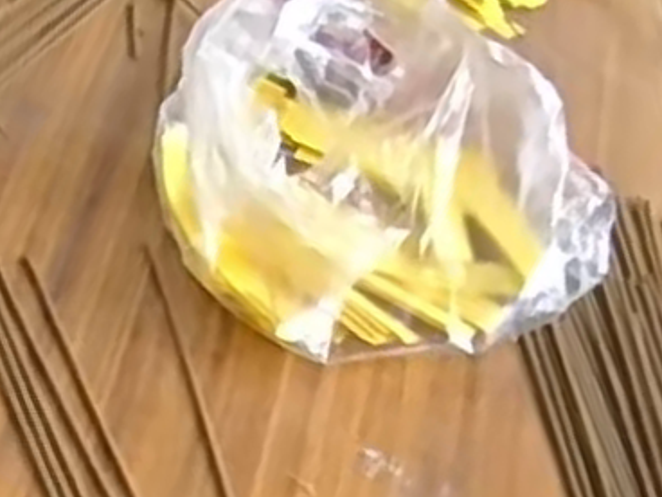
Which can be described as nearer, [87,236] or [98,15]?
[87,236]

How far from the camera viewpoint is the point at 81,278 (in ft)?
2.03

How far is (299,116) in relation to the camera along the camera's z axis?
0.73 metres

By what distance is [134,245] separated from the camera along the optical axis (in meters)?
0.64

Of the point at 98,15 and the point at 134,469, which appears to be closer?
the point at 134,469

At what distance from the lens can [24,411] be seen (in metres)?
0.56

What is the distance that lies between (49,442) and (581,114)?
0.40 m

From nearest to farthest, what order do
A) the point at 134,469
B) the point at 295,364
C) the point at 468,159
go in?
the point at 134,469 → the point at 295,364 → the point at 468,159

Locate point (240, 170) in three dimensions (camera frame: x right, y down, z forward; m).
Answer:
(-0.039, -0.033, 0.545)

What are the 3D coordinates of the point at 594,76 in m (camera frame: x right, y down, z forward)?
(0.162, -0.107, 0.814)

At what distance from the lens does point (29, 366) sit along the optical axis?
57.5 centimetres

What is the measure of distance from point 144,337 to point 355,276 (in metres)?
0.10

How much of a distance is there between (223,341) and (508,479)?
14.4cm

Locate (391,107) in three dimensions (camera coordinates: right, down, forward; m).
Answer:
(0.032, -0.075, 0.692)

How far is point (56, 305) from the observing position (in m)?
0.60

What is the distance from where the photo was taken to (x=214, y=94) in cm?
56.4

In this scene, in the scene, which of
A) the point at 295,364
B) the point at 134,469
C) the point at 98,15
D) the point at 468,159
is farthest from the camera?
the point at 98,15

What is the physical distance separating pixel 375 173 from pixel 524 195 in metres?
0.08

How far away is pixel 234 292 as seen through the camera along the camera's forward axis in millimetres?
598

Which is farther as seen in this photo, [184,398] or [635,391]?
[635,391]

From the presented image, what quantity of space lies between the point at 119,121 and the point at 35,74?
0.194ft

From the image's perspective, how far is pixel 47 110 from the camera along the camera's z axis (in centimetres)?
69.5

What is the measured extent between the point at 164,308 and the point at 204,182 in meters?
0.07
